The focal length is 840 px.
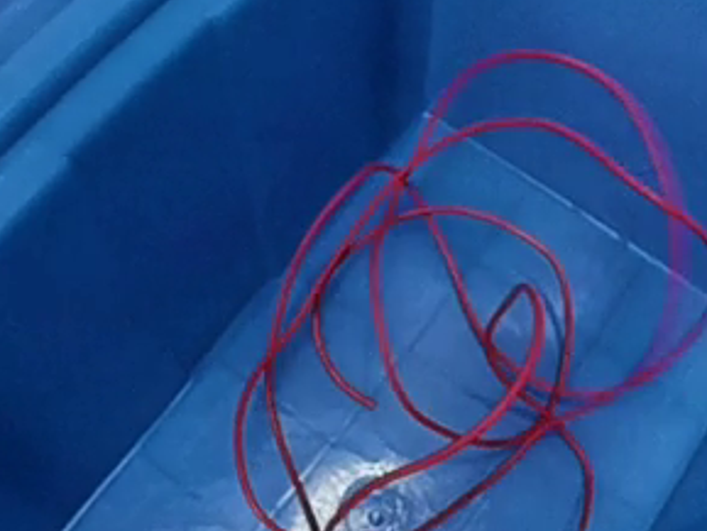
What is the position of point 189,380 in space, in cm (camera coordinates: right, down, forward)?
(-4.4, 3.1, 22.5)

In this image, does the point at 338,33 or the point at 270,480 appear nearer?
the point at 338,33

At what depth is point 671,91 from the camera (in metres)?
0.189

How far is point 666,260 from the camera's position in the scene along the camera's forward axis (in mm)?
240

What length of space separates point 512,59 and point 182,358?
0.384 feet

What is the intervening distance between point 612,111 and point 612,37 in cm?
2.4

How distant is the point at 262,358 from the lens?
0.748 feet

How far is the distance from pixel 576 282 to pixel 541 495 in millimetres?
63

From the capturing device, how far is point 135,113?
0.140 metres

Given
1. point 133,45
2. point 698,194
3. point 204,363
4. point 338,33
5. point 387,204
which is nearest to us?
point 133,45

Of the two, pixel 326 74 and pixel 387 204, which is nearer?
pixel 326 74

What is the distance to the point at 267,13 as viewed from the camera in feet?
0.510

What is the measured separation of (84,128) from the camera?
132 millimetres

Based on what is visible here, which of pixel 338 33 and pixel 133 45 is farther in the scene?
pixel 338 33

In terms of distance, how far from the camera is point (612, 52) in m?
0.193

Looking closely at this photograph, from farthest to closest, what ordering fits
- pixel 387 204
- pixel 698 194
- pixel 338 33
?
pixel 387 204, pixel 698 194, pixel 338 33

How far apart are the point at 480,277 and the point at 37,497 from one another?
0.134 metres

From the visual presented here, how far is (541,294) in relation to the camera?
0.238 metres

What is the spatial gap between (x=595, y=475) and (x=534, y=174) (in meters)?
0.091

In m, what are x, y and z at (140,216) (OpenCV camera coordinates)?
(-0.041, -0.010, 0.160)

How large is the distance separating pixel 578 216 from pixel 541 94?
0.045 metres

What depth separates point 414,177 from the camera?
0.254 metres

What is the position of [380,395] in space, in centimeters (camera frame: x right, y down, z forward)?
(0.7, 3.5, 22.5)
